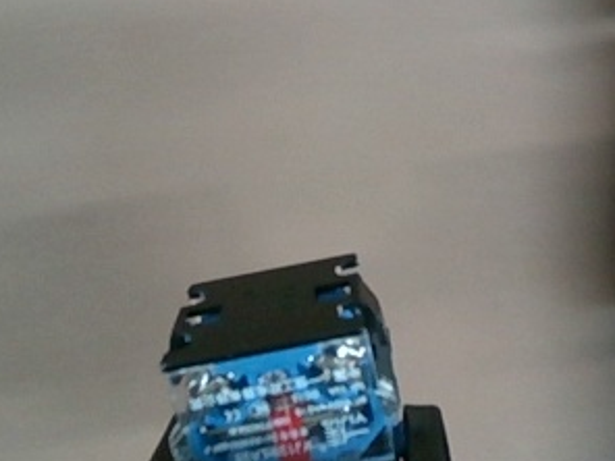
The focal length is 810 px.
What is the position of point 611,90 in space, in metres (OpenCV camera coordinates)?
(0.098, -0.045, 0.250)

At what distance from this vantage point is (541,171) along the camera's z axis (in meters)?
0.26

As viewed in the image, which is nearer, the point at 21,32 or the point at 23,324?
the point at 21,32

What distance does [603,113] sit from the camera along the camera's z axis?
0.828 ft

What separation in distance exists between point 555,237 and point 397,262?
54 mm

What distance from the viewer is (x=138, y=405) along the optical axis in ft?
0.95

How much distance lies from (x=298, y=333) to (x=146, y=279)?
0.15 meters

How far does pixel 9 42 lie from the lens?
237 millimetres

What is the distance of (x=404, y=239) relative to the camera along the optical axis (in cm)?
26.8

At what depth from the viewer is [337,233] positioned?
266mm

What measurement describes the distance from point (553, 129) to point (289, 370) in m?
0.16

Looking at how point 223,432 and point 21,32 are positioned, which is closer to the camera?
point 223,432

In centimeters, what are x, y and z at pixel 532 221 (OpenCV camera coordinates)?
(7.6, -0.3, 26.7)

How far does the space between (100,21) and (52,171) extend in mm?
50

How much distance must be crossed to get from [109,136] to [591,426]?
20.3 centimetres

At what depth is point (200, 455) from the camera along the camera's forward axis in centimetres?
13.2

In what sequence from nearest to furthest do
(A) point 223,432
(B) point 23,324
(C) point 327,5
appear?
(A) point 223,432 < (C) point 327,5 < (B) point 23,324

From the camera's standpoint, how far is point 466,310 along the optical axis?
0.28m

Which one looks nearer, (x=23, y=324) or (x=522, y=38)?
(x=522, y=38)

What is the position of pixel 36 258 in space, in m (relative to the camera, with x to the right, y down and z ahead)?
(-0.086, 0.008, 0.265)

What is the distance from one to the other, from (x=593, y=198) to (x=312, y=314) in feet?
0.54

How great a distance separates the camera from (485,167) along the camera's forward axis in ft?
0.85

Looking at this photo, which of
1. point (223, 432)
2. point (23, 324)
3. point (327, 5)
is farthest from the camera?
point (23, 324)
